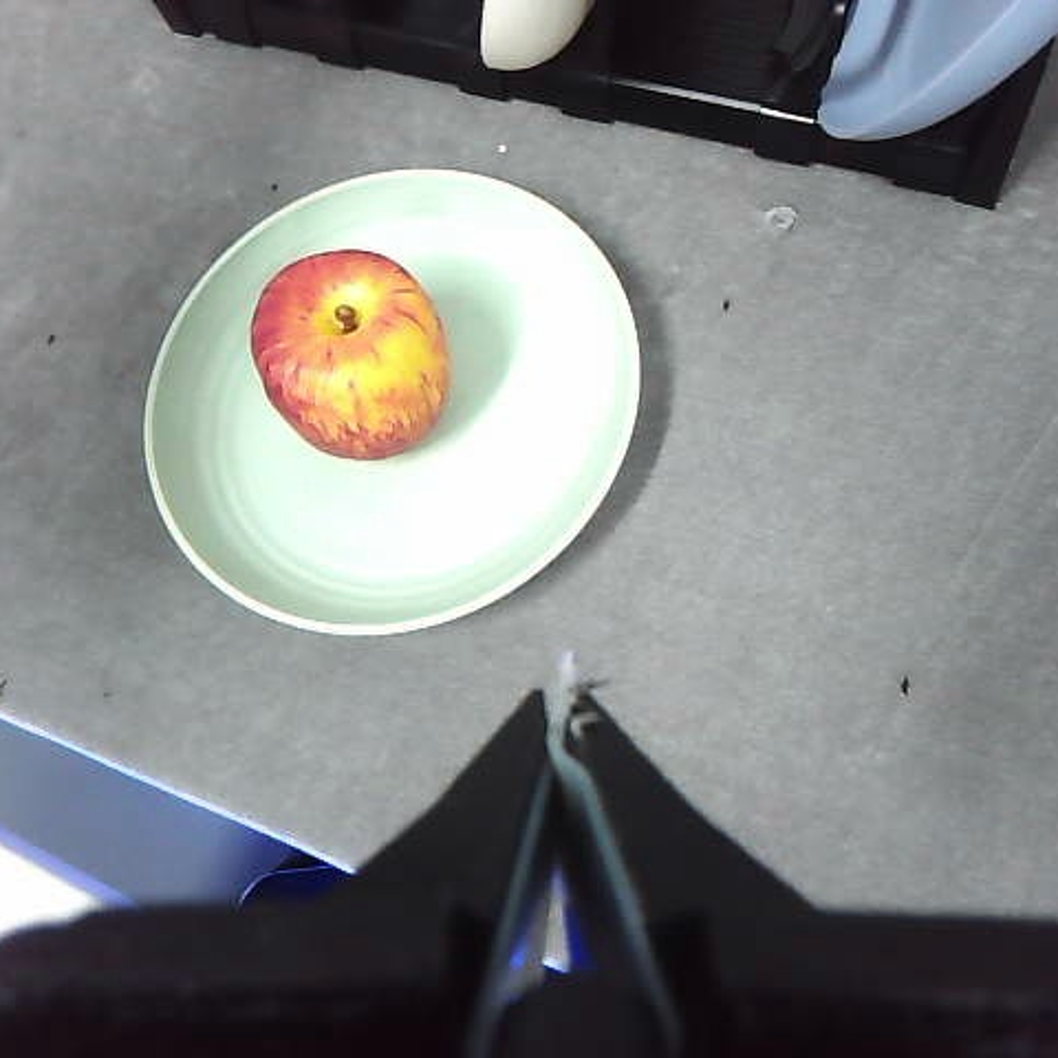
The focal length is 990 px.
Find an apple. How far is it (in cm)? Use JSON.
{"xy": [347, 329], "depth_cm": 35.9}
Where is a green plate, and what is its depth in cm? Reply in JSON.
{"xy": [404, 541], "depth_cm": 38.6}
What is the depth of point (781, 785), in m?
0.34
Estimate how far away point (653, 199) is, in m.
0.43
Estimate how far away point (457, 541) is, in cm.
38.3
